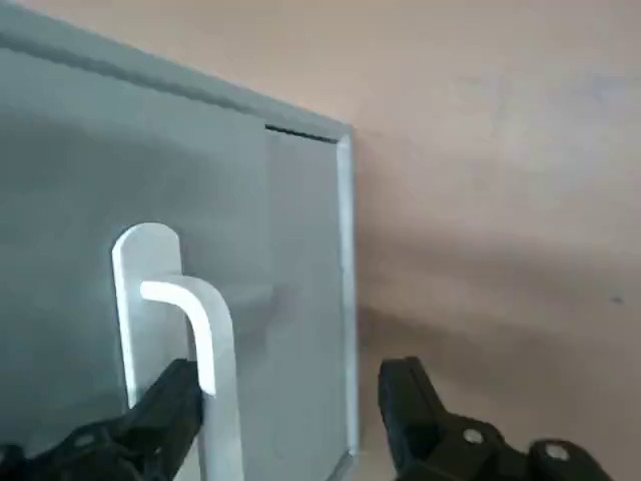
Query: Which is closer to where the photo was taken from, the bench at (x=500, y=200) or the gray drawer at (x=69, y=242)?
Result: the gray drawer
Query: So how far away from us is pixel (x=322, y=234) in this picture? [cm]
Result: 33.0 cm
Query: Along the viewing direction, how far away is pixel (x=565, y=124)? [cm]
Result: 29.5 cm
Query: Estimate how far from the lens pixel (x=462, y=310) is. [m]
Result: 0.347 m
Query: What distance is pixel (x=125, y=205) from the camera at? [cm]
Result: 15.3 cm
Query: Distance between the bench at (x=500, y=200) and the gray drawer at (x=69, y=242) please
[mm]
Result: 303 mm
